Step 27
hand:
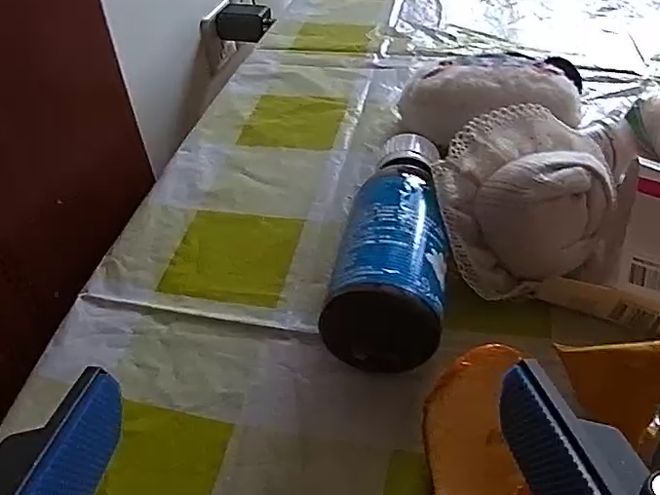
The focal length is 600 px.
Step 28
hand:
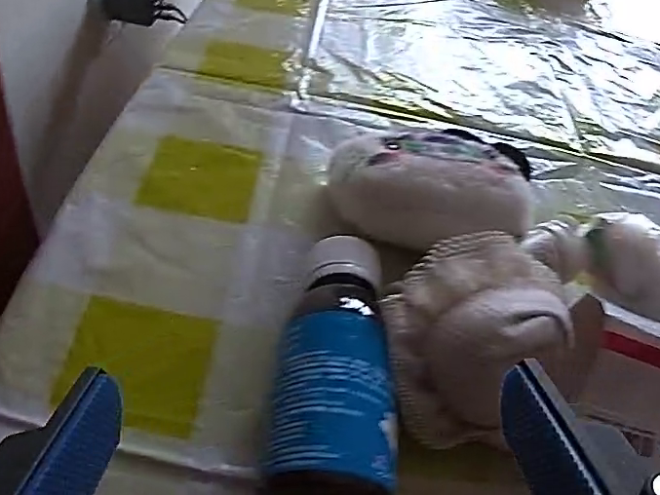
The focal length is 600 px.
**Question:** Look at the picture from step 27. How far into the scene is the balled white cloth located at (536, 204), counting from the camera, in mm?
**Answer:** 206 mm

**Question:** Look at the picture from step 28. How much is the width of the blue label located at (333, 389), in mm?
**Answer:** 37 mm

